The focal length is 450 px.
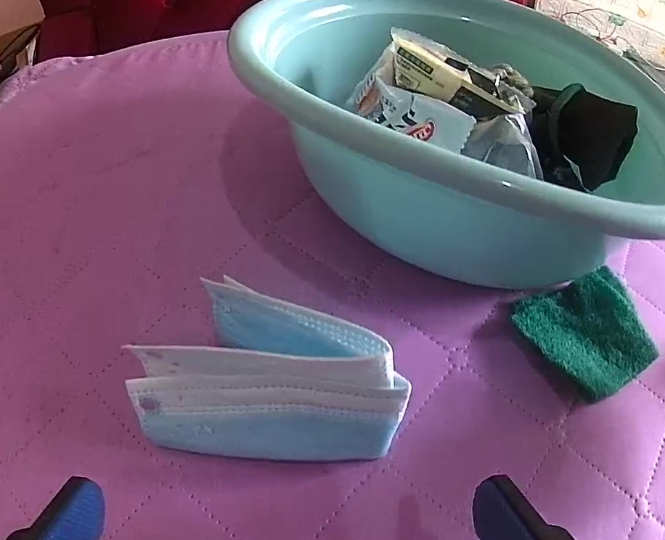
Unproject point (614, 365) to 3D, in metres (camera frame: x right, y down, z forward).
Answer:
(0.145, 0.041, 0.192)

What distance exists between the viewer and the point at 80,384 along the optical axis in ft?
0.566

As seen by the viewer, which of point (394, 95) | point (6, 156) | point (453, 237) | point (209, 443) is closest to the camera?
point (209, 443)

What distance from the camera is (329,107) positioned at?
0.143 meters

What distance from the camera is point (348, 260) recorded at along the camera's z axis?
0.228m

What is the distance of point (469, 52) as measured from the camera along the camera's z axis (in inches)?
12.14

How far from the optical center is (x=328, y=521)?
0.484 ft

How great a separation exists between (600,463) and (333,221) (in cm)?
18.4

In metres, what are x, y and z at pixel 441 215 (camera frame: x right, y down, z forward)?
(0.042, -0.022, 0.170)

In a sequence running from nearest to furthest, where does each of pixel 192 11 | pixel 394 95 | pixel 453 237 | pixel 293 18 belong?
pixel 453 237 → pixel 394 95 → pixel 293 18 → pixel 192 11

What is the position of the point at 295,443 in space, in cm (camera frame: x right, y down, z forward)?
(-1.2, 6.1, 14.9)

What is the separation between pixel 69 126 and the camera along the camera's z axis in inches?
11.73

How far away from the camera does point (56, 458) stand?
14.9 centimetres

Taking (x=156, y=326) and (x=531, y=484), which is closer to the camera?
(x=531, y=484)

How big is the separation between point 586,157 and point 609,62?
99 millimetres

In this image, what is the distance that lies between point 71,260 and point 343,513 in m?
0.191

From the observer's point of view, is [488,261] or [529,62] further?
[529,62]

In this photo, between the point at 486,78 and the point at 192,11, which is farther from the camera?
the point at 192,11

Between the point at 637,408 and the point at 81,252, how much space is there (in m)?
0.308

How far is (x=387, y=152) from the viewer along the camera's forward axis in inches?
5.28

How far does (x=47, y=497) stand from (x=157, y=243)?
0.460 ft

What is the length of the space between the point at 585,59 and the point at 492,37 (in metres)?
0.073

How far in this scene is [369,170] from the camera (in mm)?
171
